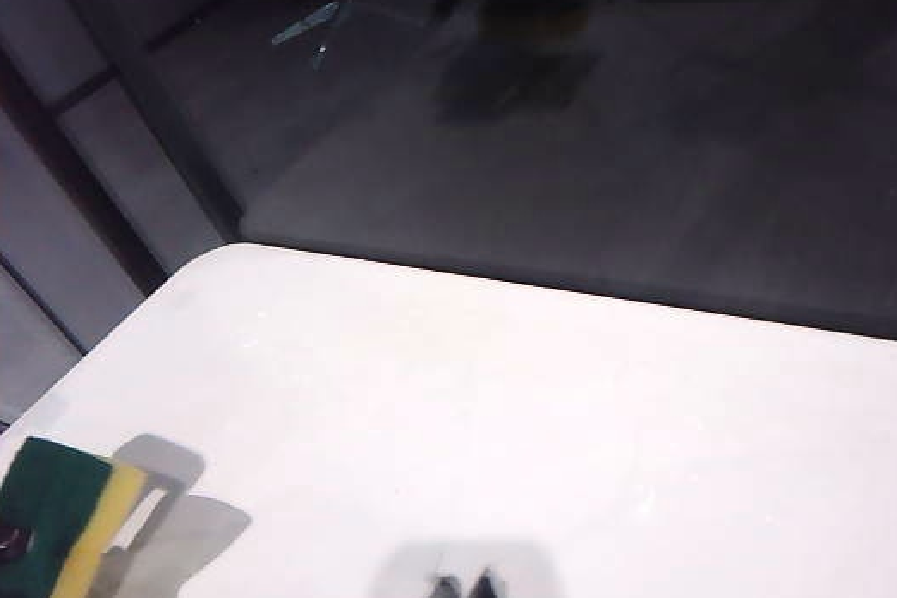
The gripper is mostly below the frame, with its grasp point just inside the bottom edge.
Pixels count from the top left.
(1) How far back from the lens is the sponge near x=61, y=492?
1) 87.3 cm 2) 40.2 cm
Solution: 2)
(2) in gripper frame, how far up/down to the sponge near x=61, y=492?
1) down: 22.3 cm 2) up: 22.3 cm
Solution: 1)
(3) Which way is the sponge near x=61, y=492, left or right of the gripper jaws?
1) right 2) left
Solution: 2)
